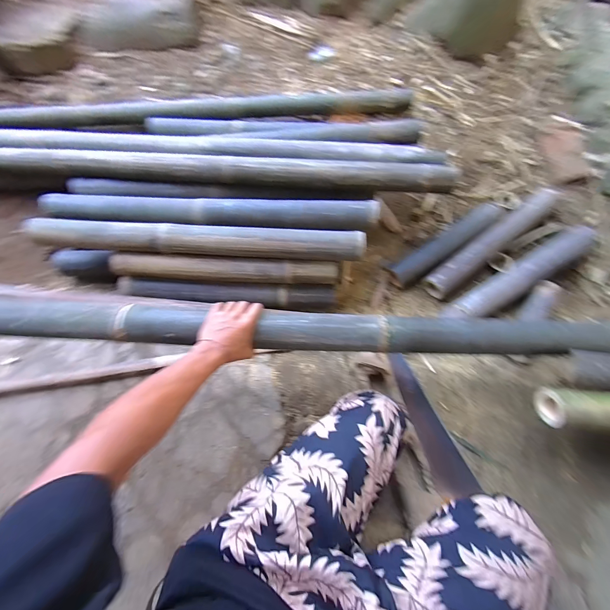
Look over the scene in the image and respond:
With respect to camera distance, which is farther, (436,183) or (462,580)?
(436,183)

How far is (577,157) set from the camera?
89.8cm

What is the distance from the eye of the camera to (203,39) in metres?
1.205

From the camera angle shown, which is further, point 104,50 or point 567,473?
point 104,50

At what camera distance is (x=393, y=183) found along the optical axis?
774mm

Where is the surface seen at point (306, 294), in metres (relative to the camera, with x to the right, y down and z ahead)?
(0.003, -0.029, 0.851)

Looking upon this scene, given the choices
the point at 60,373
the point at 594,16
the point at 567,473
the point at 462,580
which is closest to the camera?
the point at 462,580

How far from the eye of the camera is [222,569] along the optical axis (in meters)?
0.383

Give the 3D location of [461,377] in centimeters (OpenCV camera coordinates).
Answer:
(39.7, 18.3, 75.7)

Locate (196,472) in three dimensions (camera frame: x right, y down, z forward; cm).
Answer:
(-25.6, 39.7, 70.3)

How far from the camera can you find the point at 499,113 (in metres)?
1.039

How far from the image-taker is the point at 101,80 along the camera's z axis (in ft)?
4.186

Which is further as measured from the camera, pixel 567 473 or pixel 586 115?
pixel 586 115

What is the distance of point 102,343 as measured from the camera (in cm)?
85.0

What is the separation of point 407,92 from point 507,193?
1.676 ft

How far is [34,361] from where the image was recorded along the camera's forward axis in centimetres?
83.3

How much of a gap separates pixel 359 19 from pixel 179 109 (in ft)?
2.647

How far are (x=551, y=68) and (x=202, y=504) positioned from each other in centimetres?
169.2

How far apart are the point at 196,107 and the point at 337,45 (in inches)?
24.20

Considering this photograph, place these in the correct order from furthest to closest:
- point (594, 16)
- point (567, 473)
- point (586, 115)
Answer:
point (594, 16) → point (586, 115) → point (567, 473)

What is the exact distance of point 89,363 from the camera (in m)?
0.822

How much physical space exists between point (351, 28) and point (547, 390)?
1.447 m

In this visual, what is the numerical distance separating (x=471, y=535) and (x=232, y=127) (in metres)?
1.210
